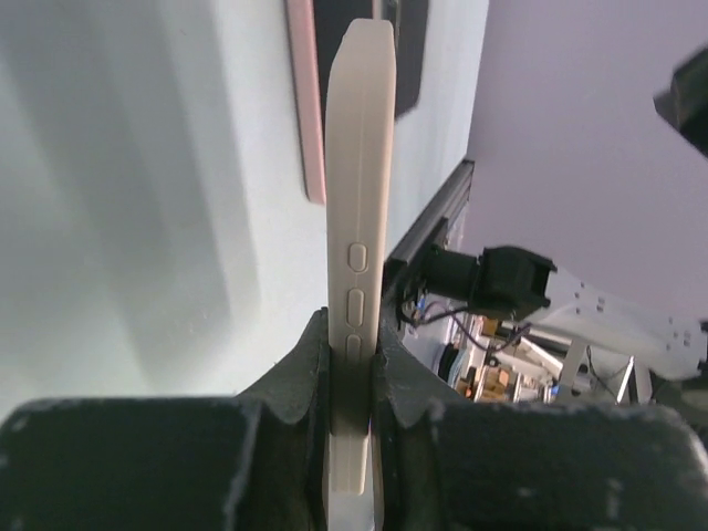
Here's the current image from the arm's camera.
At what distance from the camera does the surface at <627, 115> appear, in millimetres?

652 millimetres.

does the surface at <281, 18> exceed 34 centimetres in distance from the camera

Nope.

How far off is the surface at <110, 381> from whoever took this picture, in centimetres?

14.9 centimetres.

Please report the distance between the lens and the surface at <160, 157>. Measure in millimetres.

147 millimetres.

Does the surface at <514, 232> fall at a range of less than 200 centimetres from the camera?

Yep.

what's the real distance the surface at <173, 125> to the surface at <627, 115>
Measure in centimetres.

71.6 centimetres.

